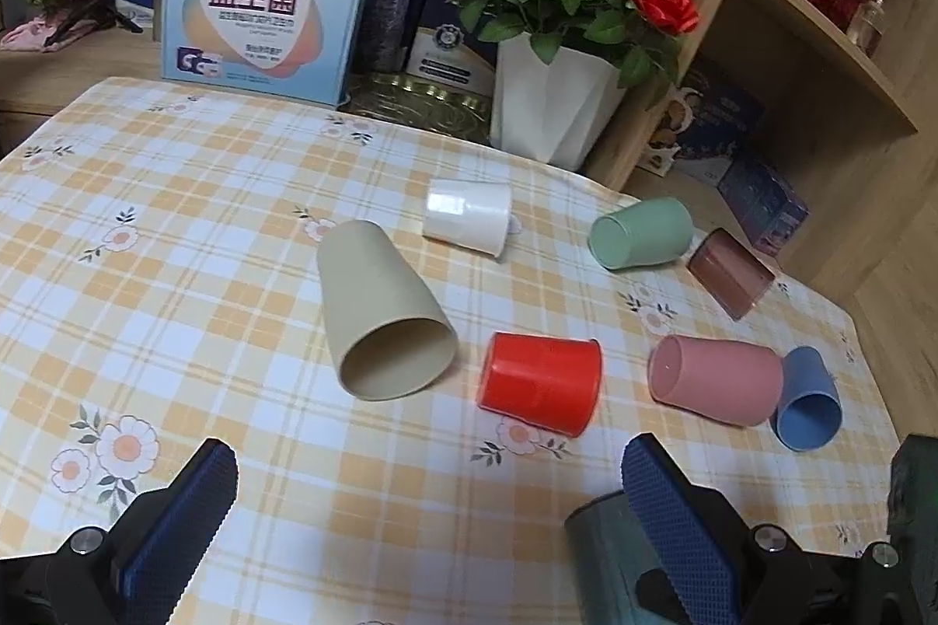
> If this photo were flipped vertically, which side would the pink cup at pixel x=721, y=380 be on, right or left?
right
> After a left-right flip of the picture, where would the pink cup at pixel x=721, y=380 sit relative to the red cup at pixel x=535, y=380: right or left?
left
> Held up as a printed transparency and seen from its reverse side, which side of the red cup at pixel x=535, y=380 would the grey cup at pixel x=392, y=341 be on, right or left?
right
